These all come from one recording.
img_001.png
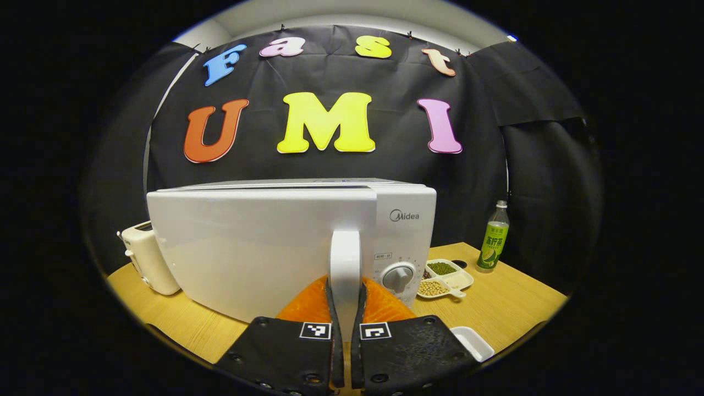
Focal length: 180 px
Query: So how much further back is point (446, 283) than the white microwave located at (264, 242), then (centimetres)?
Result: Approx. 14.6 centimeters
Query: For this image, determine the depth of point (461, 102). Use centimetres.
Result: Approx. 56.1 centimeters
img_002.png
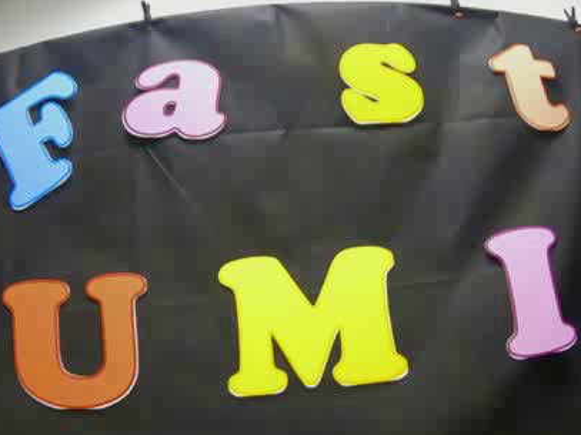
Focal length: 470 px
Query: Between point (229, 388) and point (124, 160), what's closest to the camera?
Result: Point (229, 388)
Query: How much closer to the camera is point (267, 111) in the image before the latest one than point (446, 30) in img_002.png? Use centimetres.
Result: 49.2 centimeters
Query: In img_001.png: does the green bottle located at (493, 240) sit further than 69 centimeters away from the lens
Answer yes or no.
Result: No
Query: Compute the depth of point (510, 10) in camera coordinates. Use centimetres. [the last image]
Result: Approx. 102.9 centimeters
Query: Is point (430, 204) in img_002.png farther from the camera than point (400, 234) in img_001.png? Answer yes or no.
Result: Yes
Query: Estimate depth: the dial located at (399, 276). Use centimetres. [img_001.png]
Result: Approx. 16.4 centimeters
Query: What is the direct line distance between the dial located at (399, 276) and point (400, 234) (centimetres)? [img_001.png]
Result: Approx. 5.4 centimeters
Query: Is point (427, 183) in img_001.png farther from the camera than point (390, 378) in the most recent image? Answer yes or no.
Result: No
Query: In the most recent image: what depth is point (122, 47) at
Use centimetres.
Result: Approx. 93.5 centimeters
